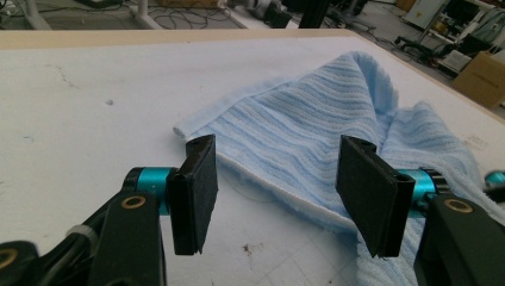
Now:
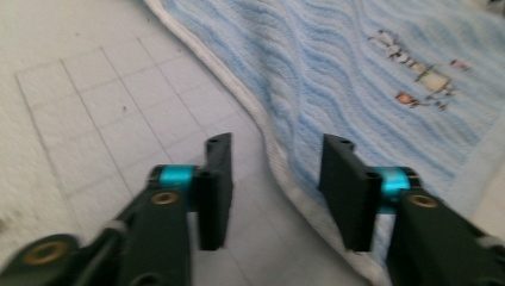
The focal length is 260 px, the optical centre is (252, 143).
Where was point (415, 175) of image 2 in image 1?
on the gripper
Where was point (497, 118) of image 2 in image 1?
out of view
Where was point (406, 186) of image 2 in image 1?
on the gripper
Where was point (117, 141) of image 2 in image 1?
out of view
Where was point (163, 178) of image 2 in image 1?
on the gripper
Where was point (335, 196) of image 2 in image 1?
on the gripper
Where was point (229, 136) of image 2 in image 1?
on the gripper
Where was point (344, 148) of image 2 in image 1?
on the gripper
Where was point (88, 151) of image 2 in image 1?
out of view
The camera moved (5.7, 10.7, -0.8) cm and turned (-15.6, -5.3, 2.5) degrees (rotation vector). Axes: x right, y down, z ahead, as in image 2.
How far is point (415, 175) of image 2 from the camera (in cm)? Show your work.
Match in image 1: it moves with the camera, so can't triangulate
Depth by eye: about 7.7 cm
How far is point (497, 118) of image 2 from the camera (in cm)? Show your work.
Match in image 1: out of view, so can't triangulate
Depth by eye: about 16.2 cm
